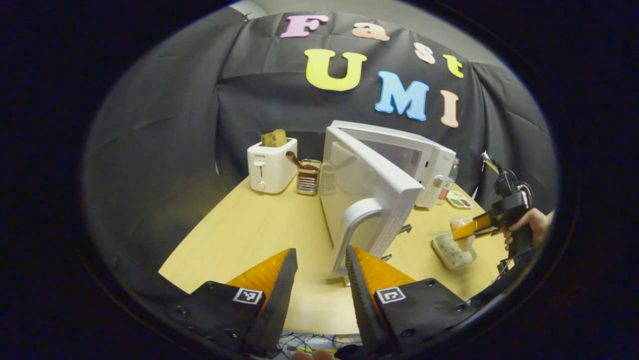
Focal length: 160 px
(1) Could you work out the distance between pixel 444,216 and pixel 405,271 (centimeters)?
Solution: 36.6
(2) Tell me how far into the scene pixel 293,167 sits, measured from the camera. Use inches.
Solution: 24.9
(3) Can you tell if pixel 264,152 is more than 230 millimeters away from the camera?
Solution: Yes.
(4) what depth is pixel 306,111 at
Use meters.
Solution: 0.783
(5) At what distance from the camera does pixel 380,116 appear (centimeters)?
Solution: 82.9
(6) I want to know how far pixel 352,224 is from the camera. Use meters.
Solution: 0.151
